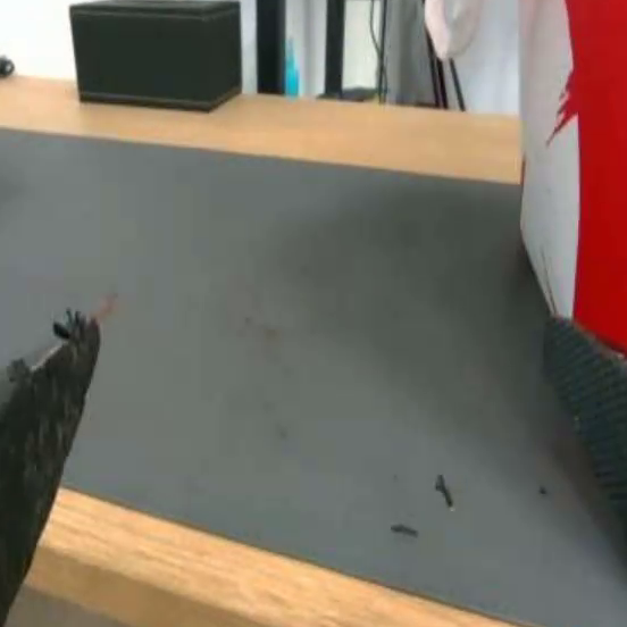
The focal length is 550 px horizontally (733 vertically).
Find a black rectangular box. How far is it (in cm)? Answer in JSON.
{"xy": [143, 50], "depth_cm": 71.8}
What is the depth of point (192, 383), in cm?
29.6
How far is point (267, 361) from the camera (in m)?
0.309
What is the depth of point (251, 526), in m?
0.227
